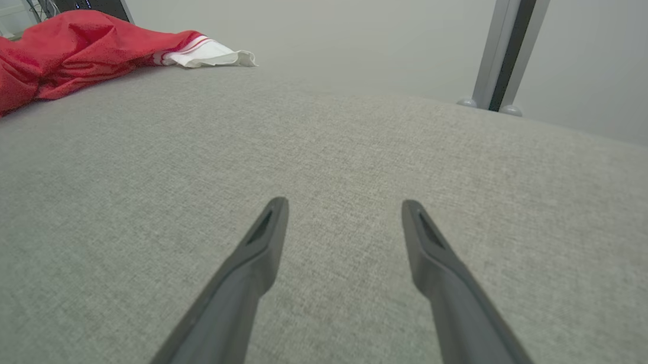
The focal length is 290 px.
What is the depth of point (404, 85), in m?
0.589
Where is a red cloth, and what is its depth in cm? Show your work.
Pixel: (83, 48)
Edges: (64, 13), (88, 85)
Span in pixels = sqrt((88 - 64)^2 + (85 - 13)^2) = 76 px
Physical span: about 8.0 cm
Depth = focal length * physical span / span in pixels = 290 * 8.0 / 76 = 30.5 cm
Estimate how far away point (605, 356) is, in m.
0.102
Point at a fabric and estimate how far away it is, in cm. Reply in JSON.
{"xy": [128, 172], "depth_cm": 19.4}
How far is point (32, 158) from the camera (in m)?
0.218
